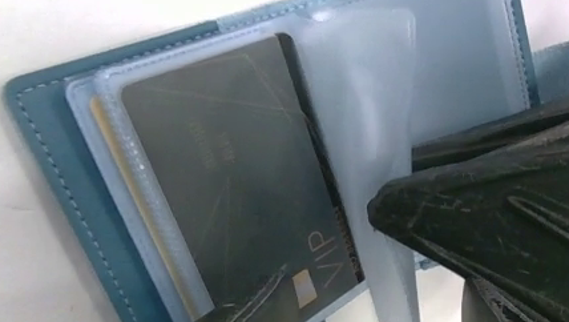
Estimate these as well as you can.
farther from camera: the surface at (527, 246) or the surface at (149, 262)?
=> the surface at (149, 262)
Tell me which of the surface at (212, 61) and the surface at (523, 253) sits nearer to the lens.
=> the surface at (523, 253)
Depth estimate for the surface at (368, 63), please.
=> around 16.5cm
What's the depth to the surface at (303, 166)?
=> around 18.2cm
